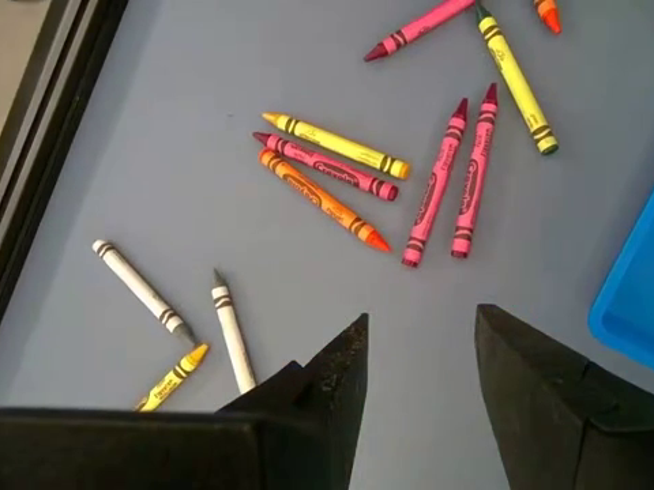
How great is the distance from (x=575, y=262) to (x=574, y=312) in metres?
0.024

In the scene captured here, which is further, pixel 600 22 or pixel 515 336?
pixel 600 22

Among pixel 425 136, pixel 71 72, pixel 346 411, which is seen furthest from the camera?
pixel 71 72

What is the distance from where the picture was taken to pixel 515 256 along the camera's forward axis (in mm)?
209

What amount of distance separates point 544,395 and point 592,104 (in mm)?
194

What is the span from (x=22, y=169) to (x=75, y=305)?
0.092 m

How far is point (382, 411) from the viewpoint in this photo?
0.220 meters

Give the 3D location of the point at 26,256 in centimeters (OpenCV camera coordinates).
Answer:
(-19.5, 0.8, 30.7)

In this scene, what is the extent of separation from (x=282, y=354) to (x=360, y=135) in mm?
127

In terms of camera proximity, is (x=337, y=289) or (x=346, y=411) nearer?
(x=346, y=411)

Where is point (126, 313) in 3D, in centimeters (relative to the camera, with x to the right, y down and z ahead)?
(-12.0, 4.2, 27.7)

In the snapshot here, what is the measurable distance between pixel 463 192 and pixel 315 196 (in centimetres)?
7.8

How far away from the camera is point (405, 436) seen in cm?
21.5

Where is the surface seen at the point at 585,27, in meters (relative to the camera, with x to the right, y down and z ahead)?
(0.131, -0.110, 0.211)

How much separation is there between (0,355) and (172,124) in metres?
0.188

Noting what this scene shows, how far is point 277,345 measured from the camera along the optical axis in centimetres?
24.3

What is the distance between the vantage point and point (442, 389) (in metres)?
0.212

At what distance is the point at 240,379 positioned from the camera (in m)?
0.241

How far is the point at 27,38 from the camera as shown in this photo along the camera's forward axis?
1.590 metres

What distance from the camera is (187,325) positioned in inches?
10.28

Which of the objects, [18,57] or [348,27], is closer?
[348,27]

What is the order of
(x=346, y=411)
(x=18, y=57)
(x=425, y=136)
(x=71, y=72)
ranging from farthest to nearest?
1. (x=18, y=57)
2. (x=71, y=72)
3. (x=425, y=136)
4. (x=346, y=411)

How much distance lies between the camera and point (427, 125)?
231 mm
